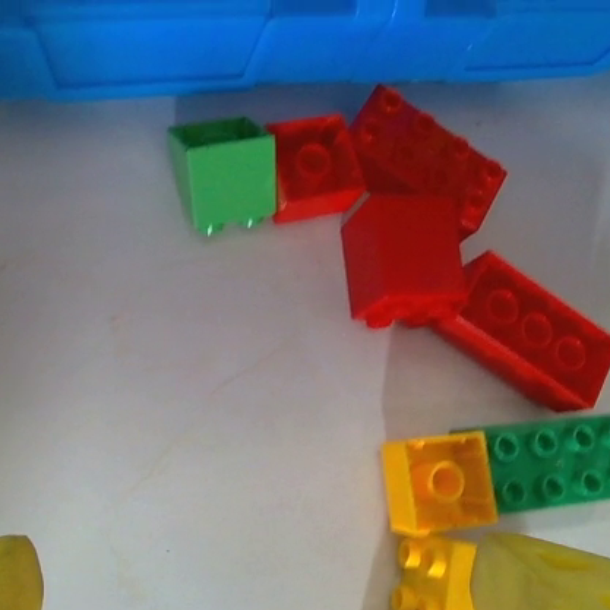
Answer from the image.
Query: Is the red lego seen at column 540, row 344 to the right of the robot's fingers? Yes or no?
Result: Yes.
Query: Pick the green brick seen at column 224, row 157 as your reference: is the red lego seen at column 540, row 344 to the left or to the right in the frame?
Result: Right.
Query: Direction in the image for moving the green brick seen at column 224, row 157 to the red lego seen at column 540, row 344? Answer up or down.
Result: Down.
